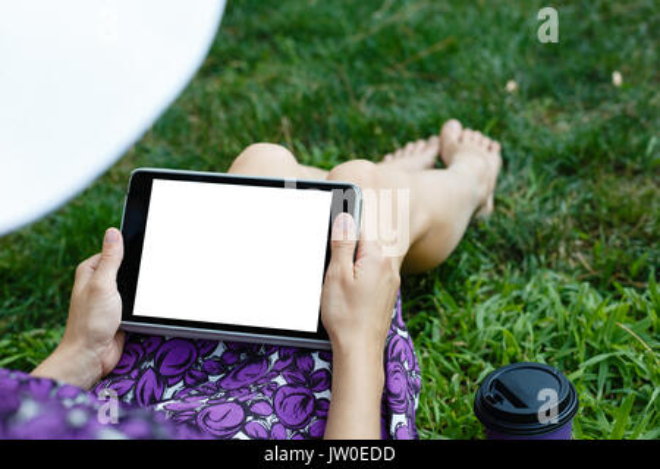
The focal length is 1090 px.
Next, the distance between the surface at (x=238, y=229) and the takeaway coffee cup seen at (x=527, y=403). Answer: Straight-line distance, the surface at (x=238, y=229) to the takeaway coffee cup seen at (x=527, y=403): 294 mm.
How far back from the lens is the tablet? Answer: The distance between the lens and the tablet is 974 mm.
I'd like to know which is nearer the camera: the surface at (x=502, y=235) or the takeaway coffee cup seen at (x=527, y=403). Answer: Between the surface at (x=502, y=235) and the takeaway coffee cup seen at (x=527, y=403), the one closer to the camera is the takeaway coffee cup seen at (x=527, y=403).
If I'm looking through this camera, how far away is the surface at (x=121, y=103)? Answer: The camera is separated from the surface at (x=121, y=103) by 710 mm.
